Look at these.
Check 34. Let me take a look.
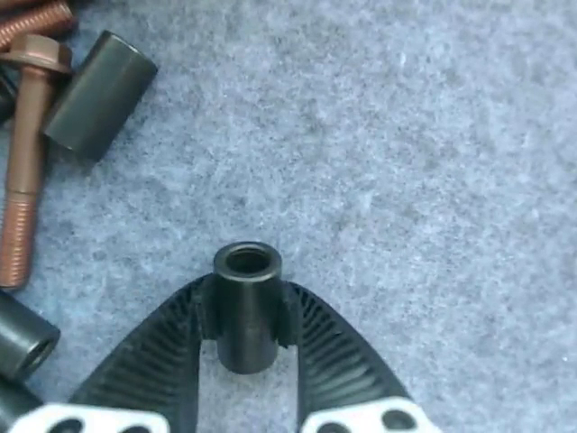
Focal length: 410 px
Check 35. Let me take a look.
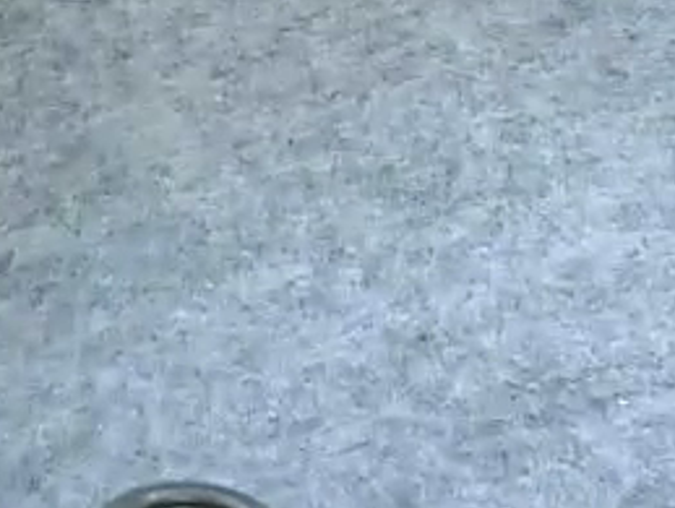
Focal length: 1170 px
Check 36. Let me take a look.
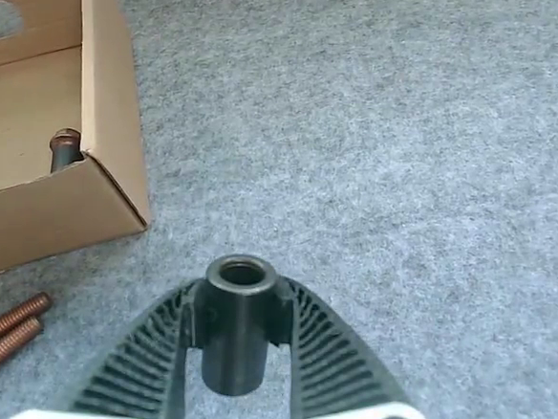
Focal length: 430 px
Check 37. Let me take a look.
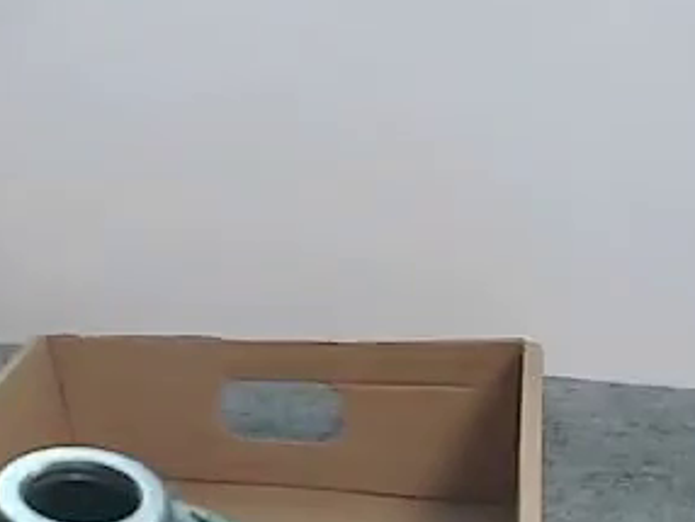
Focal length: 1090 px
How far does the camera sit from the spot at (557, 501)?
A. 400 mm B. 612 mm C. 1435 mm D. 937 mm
A
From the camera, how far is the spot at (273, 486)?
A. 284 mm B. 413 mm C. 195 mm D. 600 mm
B
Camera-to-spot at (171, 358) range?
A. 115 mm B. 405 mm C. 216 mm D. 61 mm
B
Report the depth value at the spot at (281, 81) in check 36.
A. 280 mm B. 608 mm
A
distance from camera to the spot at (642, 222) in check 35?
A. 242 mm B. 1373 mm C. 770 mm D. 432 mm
A
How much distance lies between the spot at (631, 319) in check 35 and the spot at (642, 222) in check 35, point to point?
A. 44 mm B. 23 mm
B
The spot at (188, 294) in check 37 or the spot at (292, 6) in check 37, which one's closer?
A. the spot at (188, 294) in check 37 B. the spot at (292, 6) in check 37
B
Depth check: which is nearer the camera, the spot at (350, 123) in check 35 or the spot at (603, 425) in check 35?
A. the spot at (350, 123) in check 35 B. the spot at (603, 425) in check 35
B
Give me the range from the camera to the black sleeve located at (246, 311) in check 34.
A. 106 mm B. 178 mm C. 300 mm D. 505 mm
A
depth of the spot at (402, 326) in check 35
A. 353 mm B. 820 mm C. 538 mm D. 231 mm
D
